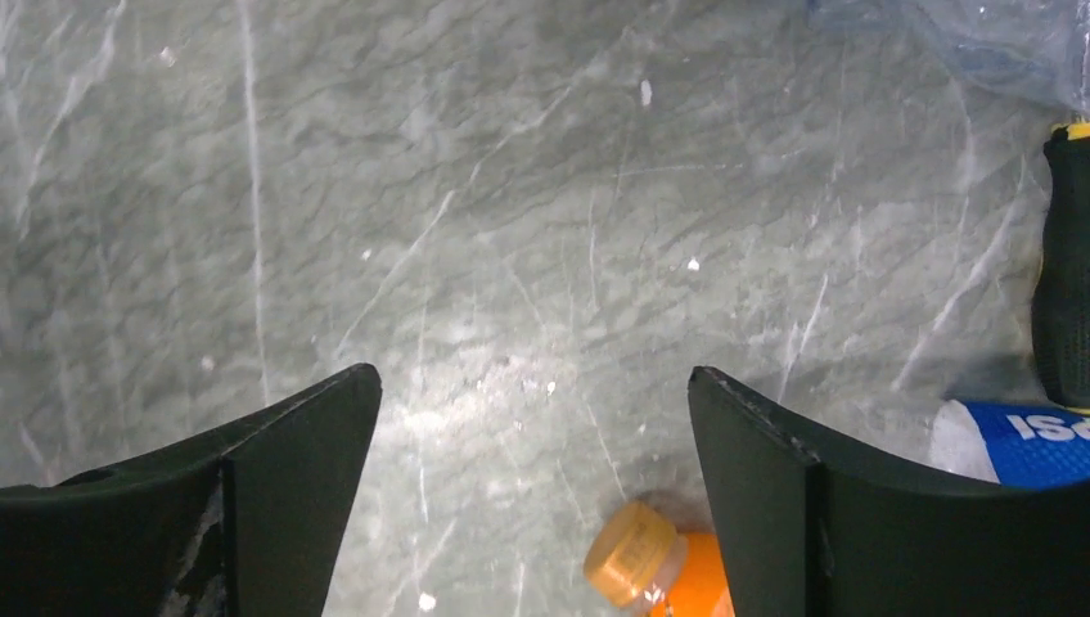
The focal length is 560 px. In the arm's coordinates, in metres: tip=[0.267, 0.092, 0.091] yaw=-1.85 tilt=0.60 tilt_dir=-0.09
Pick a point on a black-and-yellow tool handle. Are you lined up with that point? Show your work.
Black-and-yellow tool handle: at (1061, 296)
Where the gripper would land, going straight down: (568, 294)
Gap right in the picture ≈ 0.174 m
Gap up in the picture ≈ 0.008 m
Picture right, in the arm's axes = (cos(yaw), sin(yaw)) = (cos(-1.85), sin(-1.85)) = (-0.276, -0.961)
Picture up, in the arm's axes = (-sin(yaw), cos(yaw)) = (0.961, -0.276)
Move = gap right · picture right + gap up · picture up = 0.174 · (-0.276, -0.961) + 0.008 · (0.961, -0.276) = (-0.040, -0.169) m
Goal = tip + move = (0.267, 0.092) + (-0.040, -0.169) = (0.227, -0.077) m
Distance to move = √((-0.040)² + (-0.169)²) = 0.174 m
Lined up (within 0.02 m)? 0.174 ≥ 0.02, so no
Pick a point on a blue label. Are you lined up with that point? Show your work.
Blue label: at (1035, 436)
Where the gripper would land, going straight down: (568, 294)
Gap right in the picture ≈ 0.167 m
Gap up in the picture ≈ -0.038 m
Picture right, in the arm's axes = (cos(yaw), sin(yaw)) = (cos(-1.85), sin(-1.85)) = (-0.276, -0.961)
Picture up, in the arm's axes = (-sin(yaw), cos(yaw)) = (0.961, -0.276)
Move = gap right · picture right + gap up · picture up = 0.167 · (-0.276, -0.961) + (-0.038) · (0.961, -0.276) = (-0.083, -0.150) m
Goal = tip + move = (0.267, 0.092) + (-0.083, -0.150) = (0.184, -0.058) m
Distance to move = √((-0.083)² + (-0.150)²) = 0.171 m
Lined up (within 0.02 m)? 0.171 ≥ 0.02, so no
